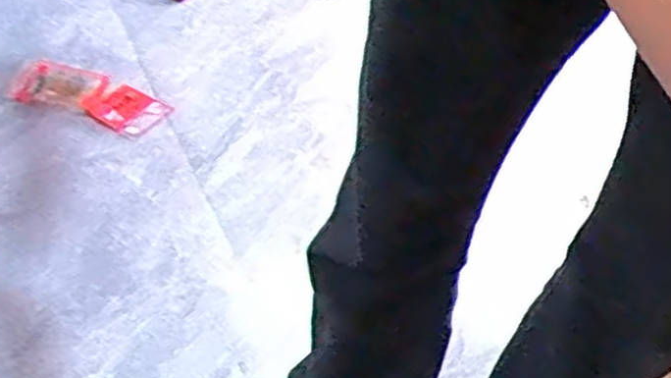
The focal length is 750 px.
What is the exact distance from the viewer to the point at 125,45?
4.670ft

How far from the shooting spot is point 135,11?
148.7 centimetres

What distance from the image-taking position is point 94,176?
121.9 cm

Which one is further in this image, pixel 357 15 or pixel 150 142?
pixel 357 15

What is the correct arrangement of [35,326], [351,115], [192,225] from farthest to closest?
[351,115] > [192,225] > [35,326]

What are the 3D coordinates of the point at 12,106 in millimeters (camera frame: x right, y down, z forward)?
(-559, -143, 1308)

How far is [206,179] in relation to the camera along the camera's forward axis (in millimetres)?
1236

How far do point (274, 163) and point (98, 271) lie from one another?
1.084 ft

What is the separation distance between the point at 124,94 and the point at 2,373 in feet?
1.783

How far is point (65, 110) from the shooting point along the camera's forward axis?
4.293 feet

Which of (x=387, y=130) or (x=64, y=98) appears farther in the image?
(x=64, y=98)

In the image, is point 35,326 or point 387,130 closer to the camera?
point 387,130

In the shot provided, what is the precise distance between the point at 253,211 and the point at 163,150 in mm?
209

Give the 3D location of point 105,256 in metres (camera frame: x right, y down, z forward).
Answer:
(-0.343, 0.101, 1.127)

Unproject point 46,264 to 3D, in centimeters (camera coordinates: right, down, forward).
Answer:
(-42.3, 11.1, 110.6)

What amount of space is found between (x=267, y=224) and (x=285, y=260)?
76 mm

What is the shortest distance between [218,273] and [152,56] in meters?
0.508

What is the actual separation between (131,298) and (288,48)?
0.601 metres

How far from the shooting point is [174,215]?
3.894 ft

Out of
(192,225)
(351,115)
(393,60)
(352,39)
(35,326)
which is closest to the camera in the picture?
(393,60)

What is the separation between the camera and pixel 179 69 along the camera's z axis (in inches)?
55.12

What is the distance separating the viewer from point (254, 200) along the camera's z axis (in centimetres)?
118.7

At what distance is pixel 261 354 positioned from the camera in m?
1.016
